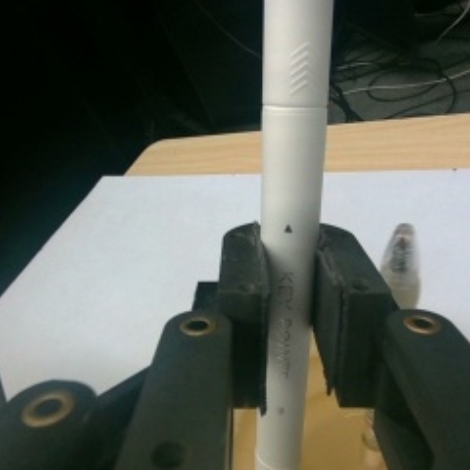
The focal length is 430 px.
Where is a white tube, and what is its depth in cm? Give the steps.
Pixel: (296, 200)
Edge pixels: (260, 234), (315, 235)
Span in the image = sqrt((315 - 260)**2 + (235 - 234)**2) = 55 px
Physical span ~ 1.2 cm
Depth = focal length * physical span / span in the image = 430 * 1.2 / 55 = 9.4 cm
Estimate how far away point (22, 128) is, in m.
1.078
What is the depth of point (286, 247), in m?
0.094
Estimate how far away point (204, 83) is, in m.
1.417
